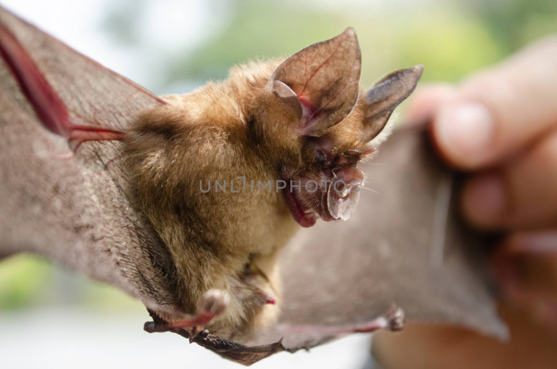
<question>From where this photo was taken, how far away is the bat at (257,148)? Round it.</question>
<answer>around 0.11 meters</answer>
